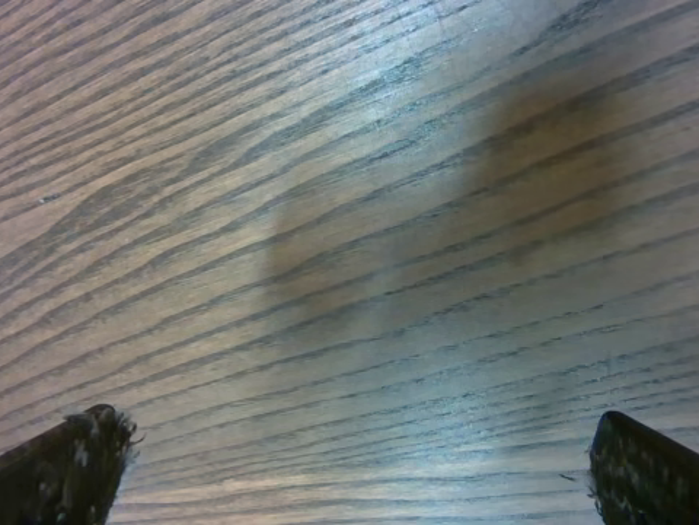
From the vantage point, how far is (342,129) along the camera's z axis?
0.428 ft

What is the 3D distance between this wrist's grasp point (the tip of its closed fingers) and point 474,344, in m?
0.058

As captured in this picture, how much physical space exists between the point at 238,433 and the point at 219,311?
0.050 meters

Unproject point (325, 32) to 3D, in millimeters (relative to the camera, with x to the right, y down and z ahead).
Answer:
(-6, -60, 123)

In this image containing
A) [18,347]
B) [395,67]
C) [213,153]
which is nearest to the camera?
[395,67]

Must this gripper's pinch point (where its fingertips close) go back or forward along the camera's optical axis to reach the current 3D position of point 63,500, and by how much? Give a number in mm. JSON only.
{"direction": "back", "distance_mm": 19}

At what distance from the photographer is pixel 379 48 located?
121mm

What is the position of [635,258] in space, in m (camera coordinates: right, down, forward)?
(0.076, -0.001, 0.121)

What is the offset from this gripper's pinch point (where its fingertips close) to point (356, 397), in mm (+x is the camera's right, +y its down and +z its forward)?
(-1, 11, 63)

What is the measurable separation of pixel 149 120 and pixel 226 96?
2.7 centimetres

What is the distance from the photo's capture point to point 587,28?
4.25 inches

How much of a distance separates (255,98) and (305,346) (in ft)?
0.256

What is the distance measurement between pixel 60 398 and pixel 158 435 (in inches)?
1.77

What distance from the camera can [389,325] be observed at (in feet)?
0.480

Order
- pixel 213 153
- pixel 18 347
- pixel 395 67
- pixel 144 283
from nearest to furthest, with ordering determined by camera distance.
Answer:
pixel 395 67, pixel 213 153, pixel 144 283, pixel 18 347

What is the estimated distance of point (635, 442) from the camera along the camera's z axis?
78mm

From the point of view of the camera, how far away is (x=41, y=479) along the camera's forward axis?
0.071 meters

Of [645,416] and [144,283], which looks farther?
[144,283]

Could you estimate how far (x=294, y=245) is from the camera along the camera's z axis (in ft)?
0.478

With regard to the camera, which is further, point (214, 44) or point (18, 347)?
point (18, 347)

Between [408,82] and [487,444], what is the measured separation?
0.113 m

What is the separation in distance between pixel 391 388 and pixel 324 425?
30 millimetres

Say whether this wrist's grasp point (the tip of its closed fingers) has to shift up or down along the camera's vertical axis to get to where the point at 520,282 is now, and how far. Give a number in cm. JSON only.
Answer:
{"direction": "up", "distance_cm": 2.9}

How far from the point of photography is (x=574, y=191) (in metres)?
0.120

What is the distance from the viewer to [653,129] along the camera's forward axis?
4.37 inches

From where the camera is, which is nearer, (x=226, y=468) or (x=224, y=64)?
(x=224, y=64)

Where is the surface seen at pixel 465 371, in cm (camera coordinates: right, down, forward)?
(3.6, 3.3, 14.5)
